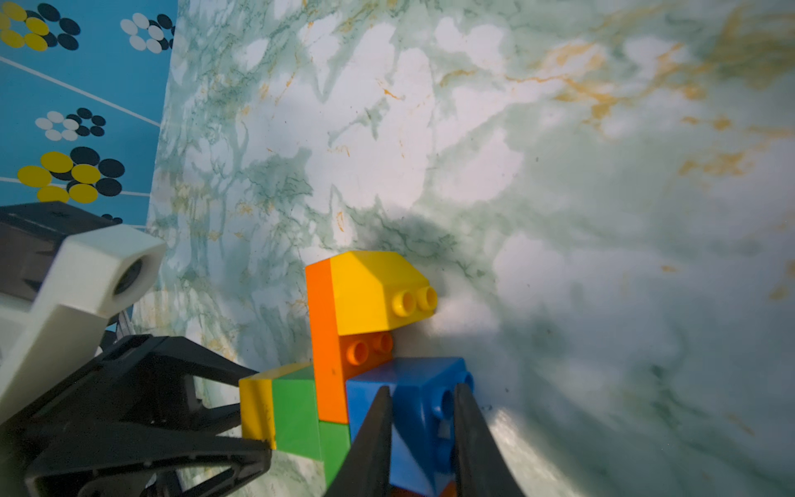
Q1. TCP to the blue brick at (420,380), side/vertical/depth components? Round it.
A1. right by 0 centimeters, up by 1 centimeter, back by 0 centimeters

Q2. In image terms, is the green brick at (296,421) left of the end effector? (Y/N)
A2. Y

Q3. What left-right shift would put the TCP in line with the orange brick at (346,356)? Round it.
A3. left by 3 centimeters

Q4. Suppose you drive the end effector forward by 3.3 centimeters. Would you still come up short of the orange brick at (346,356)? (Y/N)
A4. N

